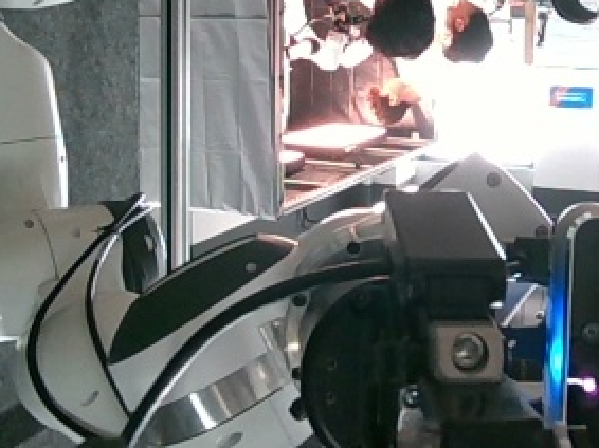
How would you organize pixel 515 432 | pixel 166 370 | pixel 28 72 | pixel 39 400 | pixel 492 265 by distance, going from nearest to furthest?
pixel 515 432
pixel 492 265
pixel 166 370
pixel 39 400
pixel 28 72

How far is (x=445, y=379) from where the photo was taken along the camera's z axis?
18.0cm

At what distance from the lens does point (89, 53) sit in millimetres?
1451

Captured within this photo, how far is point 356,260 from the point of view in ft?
0.888

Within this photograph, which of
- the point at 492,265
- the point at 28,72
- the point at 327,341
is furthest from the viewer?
the point at 28,72

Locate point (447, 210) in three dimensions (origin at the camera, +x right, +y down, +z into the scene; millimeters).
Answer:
(46, -4, 250)

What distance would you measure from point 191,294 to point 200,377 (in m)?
0.042

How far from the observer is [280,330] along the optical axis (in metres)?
0.380

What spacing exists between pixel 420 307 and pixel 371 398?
0.026m

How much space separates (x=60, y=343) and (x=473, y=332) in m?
0.378

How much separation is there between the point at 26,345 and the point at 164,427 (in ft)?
0.542

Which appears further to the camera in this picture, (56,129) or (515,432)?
(56,129)

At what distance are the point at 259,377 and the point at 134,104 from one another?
1268mm

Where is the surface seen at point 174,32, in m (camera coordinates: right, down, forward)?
(-0.228, -0.356, 1.543)

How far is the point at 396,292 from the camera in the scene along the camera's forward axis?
21.6 centimetres

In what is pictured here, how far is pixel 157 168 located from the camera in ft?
5.480

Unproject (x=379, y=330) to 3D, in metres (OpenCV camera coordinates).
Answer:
(0.023, 0.030, 0.237)

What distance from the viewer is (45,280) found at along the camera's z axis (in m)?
0.675

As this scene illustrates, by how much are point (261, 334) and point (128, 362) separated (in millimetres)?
69

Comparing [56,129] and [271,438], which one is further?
[56,129]

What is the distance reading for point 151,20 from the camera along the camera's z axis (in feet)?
5.267

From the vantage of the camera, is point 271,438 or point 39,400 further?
point 39,400

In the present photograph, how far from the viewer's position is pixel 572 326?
0.205 m
